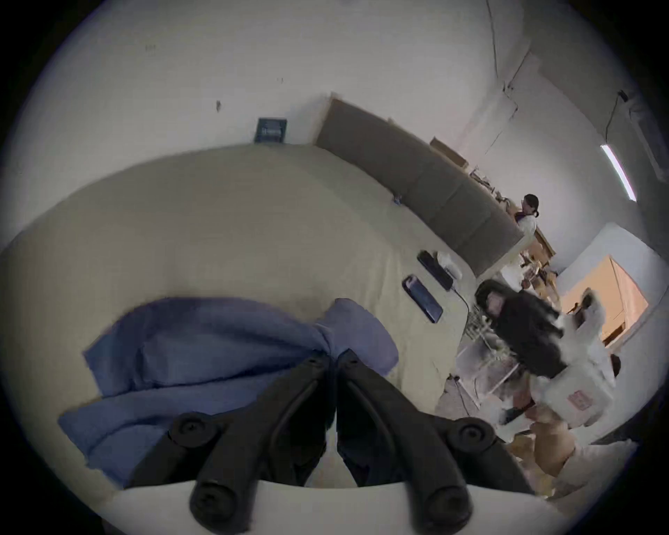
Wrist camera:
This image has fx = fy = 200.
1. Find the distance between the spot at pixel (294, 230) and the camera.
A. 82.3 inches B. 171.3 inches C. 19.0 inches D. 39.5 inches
C
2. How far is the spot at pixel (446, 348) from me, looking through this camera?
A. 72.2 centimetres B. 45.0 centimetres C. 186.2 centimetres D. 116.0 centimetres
B
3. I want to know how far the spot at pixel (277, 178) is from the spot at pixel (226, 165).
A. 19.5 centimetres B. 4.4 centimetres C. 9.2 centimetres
A
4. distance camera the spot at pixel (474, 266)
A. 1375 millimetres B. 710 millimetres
B
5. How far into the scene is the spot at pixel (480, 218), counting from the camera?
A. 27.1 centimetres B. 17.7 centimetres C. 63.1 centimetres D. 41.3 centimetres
C
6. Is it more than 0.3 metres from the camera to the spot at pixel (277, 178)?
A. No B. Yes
B
